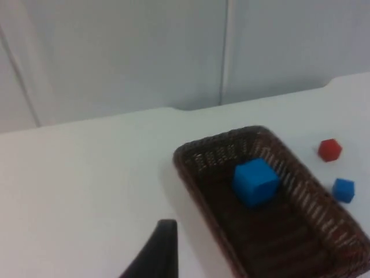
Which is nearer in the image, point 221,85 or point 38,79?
point 38,79

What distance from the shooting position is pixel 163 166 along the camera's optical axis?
0.65 meters

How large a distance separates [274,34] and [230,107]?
17.5 cm

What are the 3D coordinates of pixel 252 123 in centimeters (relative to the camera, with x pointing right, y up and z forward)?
(13.9, 4.7, 75.1)

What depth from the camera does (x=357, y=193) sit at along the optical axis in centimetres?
61.6

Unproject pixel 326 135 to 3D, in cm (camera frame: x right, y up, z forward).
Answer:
(28.4, 2.1, 72.6)

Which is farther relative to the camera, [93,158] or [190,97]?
[190,97]

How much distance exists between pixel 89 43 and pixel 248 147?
0.34 meters

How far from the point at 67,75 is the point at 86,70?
3.5 cm

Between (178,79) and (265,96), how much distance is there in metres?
0.24

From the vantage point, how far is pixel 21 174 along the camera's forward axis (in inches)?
25.12

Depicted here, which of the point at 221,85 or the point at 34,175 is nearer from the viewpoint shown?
the point at 34,175

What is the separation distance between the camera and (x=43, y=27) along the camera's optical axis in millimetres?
585

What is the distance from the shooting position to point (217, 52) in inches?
28.54

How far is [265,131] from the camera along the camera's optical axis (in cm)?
63.0

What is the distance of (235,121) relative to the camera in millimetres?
754

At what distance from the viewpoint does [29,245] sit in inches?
21.12
